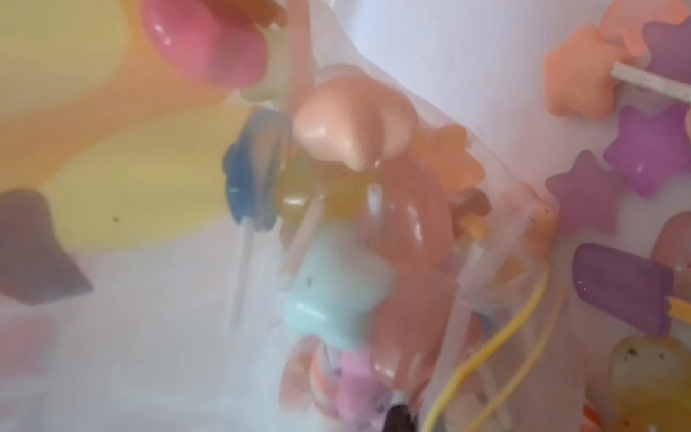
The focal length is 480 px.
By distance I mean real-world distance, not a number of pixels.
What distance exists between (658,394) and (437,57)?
121 mm

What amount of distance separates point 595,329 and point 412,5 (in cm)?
13.1

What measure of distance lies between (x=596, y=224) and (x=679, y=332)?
0.03 m

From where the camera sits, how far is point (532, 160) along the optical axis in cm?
13.9

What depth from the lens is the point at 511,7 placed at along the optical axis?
0.15 m

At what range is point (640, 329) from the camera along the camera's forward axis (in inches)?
4.27

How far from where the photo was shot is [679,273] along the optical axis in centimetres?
10.2

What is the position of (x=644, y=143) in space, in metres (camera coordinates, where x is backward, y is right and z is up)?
(-0.111, 0.075, 0.017)

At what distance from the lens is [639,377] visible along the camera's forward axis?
105 millimetres

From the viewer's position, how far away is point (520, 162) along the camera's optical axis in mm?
142

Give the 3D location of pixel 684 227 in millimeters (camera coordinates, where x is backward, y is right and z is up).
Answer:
(-102, 78, -3)

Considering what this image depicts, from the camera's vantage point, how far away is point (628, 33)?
0.369 feet

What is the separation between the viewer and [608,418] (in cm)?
11.4

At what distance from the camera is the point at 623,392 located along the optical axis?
0.351ft

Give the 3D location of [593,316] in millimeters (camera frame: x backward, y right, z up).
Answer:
(-118, 63, -23)
